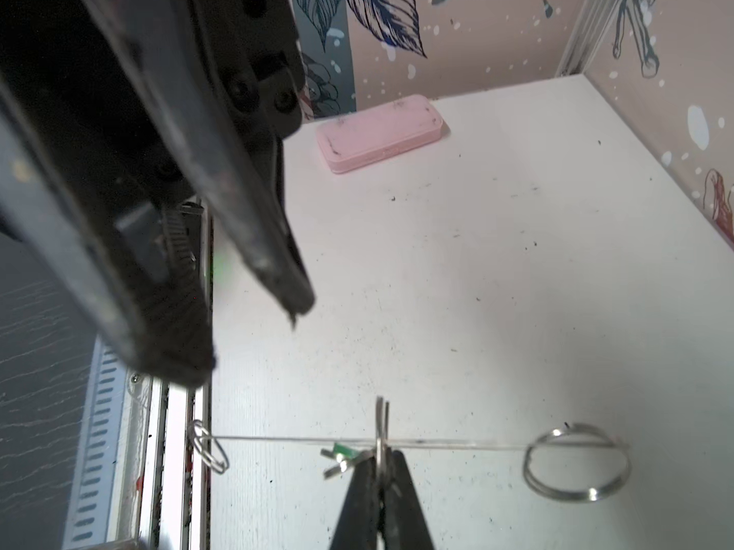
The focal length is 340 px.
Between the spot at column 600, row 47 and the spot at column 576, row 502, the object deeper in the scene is the spot at column 600, row 47.
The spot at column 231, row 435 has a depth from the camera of 39 cm.
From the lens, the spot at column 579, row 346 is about 41 cm away.
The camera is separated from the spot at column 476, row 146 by 57 cm.
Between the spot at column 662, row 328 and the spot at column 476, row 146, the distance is 36 cm.
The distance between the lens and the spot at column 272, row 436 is 38 cm.
